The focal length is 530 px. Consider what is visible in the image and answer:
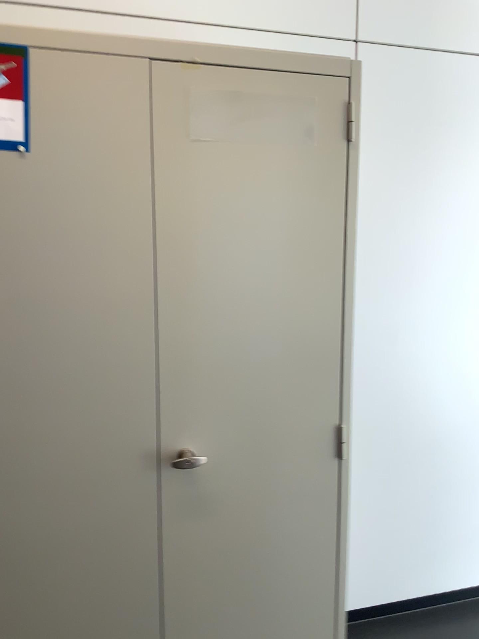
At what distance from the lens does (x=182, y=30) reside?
163cm

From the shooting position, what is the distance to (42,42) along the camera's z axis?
3.59 ft

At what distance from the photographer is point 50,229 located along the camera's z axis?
3.72 ft

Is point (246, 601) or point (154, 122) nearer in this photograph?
point (154, 122)

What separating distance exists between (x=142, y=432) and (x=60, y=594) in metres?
0.42

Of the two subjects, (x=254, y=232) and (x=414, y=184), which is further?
(x=414, y=184)

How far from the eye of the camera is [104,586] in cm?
127

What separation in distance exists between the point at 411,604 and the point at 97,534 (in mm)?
1509

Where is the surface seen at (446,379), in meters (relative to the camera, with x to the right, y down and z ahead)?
(0.80, 0.24, 2.06)

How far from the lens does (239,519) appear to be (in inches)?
52.8

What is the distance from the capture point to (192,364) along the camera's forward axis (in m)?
1.26

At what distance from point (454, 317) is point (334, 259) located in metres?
0.93

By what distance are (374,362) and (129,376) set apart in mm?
1055

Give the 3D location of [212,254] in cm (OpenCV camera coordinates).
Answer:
(-7, -15, 124)

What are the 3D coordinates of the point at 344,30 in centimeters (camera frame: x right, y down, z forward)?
(34, -96, 177)

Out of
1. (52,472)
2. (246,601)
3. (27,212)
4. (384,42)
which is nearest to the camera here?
(27,212)

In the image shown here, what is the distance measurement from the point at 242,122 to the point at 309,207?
0.82 ft

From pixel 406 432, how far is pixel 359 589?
0.65m

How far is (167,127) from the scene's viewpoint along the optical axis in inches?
46.2

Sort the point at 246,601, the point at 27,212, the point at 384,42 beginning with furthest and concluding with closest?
the point at 384,42 → the point at 246,601 → the point at 27,212

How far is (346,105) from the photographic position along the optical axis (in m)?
1.27

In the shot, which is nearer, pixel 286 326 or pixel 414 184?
pixel 286 326

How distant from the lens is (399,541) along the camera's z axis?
2.10 meters
